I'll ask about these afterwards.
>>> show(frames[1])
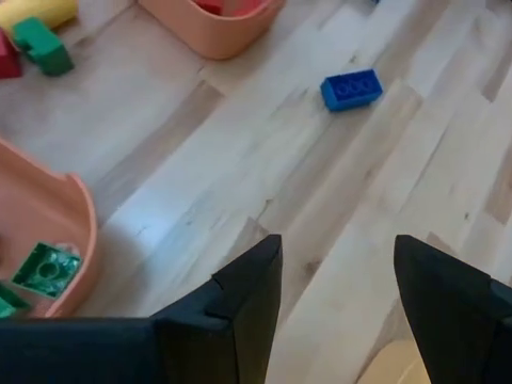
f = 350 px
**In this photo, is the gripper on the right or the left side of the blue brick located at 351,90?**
left

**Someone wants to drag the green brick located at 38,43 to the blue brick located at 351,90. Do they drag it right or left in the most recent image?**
right

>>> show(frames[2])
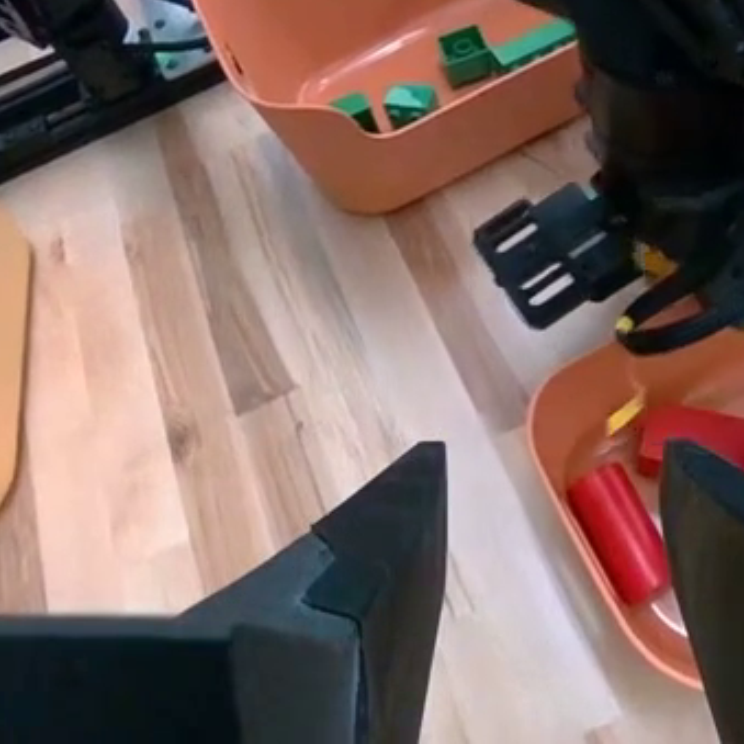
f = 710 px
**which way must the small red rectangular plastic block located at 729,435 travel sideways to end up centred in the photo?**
left

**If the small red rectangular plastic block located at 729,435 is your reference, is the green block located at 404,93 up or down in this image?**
up

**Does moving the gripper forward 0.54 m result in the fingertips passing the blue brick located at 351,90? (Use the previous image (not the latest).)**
Yes.

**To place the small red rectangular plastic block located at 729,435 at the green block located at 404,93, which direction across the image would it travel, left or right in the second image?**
left

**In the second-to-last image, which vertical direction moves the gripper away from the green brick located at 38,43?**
down

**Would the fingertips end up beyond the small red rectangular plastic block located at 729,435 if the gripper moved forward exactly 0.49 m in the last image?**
Yes.

